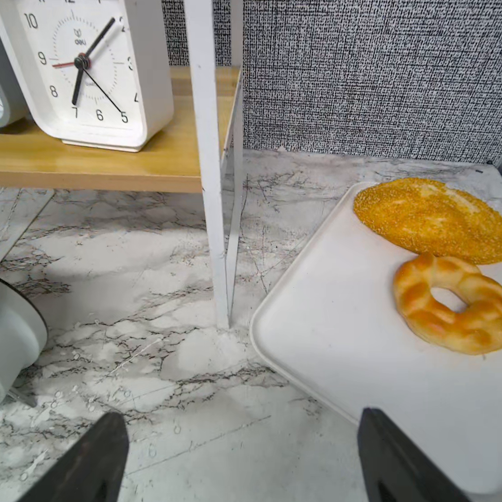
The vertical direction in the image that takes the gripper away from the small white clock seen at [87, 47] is down.
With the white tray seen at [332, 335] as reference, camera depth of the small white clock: closer.
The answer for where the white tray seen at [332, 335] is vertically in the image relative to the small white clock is down.
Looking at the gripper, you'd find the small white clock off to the left in this shot.
